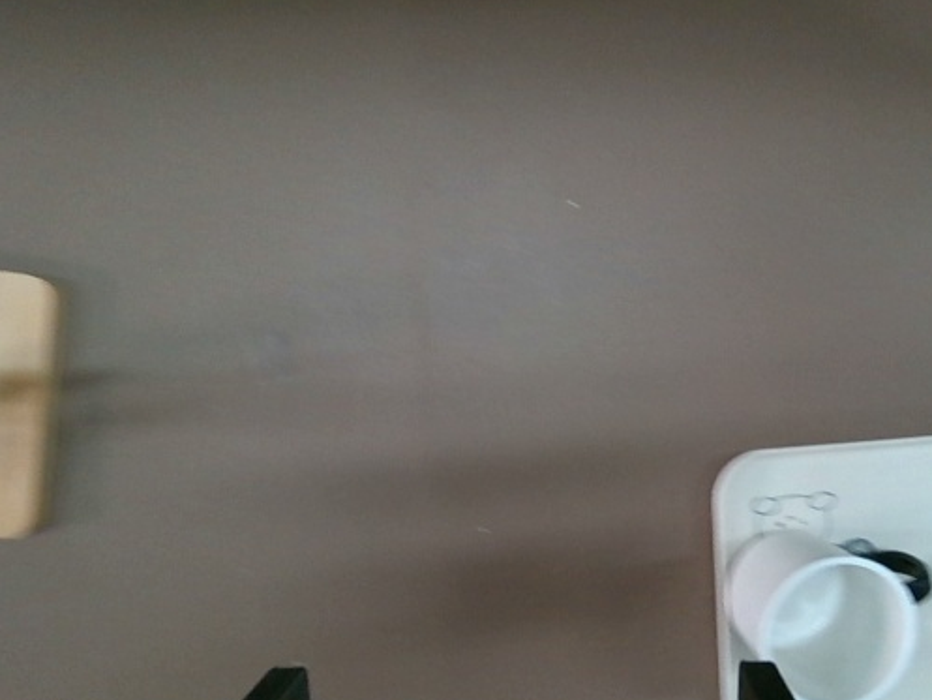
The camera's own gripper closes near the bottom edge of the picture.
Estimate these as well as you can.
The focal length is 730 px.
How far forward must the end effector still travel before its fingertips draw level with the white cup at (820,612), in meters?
0.341
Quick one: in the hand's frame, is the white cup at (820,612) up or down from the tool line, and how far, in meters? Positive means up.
-0.114
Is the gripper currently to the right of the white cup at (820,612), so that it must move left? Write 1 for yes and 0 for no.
0
